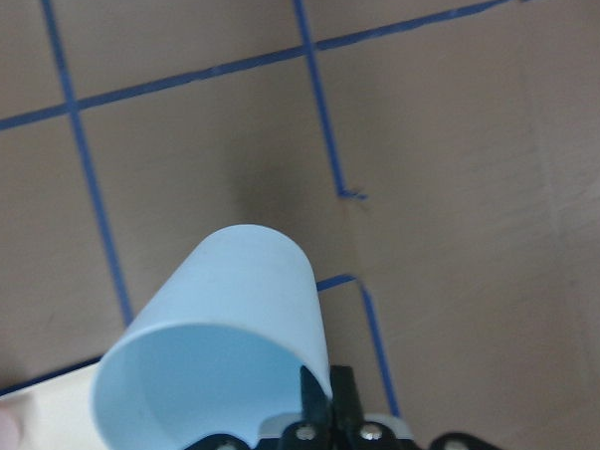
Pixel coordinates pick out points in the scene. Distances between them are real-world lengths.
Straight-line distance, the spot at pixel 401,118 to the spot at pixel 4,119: 0.406 metres.
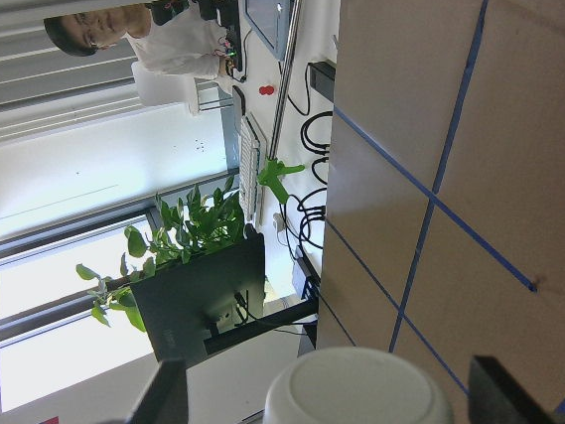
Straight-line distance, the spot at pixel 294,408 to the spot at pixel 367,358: 0.029 metres.
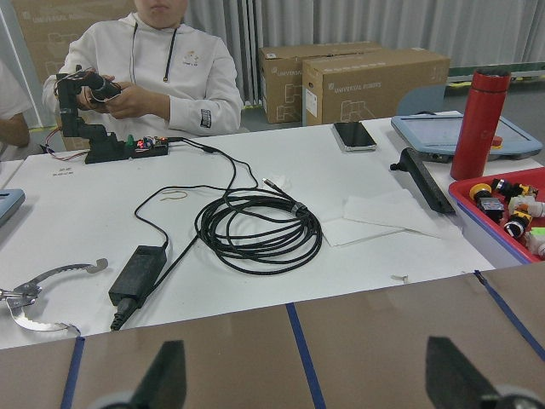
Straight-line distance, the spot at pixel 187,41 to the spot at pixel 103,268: 0.878 metres.
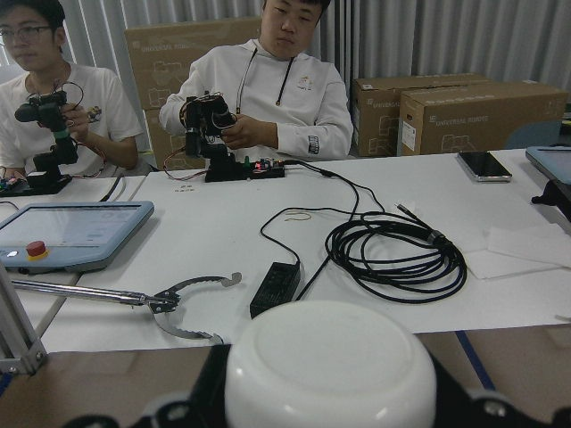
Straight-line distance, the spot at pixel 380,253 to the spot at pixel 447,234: 0.140 metres.
